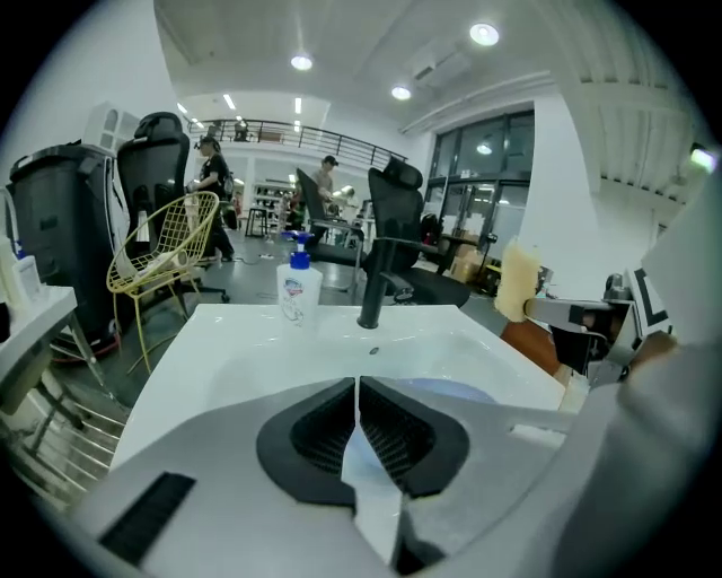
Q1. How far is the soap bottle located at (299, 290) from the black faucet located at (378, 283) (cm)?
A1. roughly 14.0 cm

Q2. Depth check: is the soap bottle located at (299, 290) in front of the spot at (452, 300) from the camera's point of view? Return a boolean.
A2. true

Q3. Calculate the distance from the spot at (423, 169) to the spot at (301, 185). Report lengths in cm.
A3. roughly 524.4 cm

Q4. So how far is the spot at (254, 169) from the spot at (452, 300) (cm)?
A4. roughly 589.5 cm

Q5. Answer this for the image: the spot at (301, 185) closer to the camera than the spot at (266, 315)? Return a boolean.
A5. false

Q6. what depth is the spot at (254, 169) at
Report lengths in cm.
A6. roughly 388.1 cm

